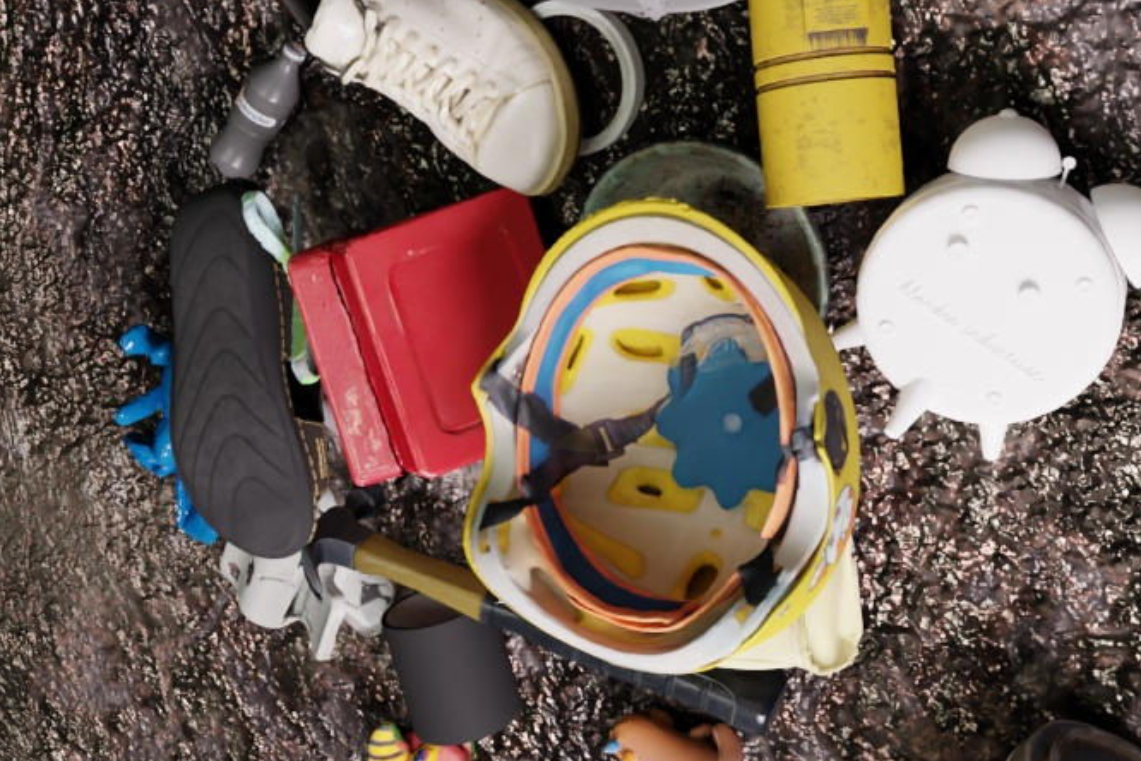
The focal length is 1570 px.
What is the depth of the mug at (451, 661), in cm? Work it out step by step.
Opposite edges: (416, 594), (465, 744)
Real size parallel to the image plane ~ 11.0 cm
Size in the image = sqrt((465 - 416)**2 + (744 - 594)**2) = 158 px
Distance = focal length * real size / size in the image = 1570 * 11.0 / 158 = 109.3 cm
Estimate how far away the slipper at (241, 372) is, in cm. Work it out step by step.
Opposite edges: (199, 193), (263, 558)
Real size parallel to the image plane ~ 25.7 cm
Size in the image = sqrt((263 - 199)**2 + (558 - 193)**2) = 371 px
Distance = focal length * real size / size in the image = 1570 * 25.7 / 371 = 108.8 cm
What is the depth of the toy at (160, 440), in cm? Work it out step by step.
Opposite edges: (142, 323), (193, 540)
Real size parallel to the image plane ~ 16.7 cm
Size in the image = sqrt((193 - 142)**2 + (540 - 323)**2) = 223 px
Distance = focal length * real size / size in the image = 1570 * 16.7 / 223 = 117.6 cm
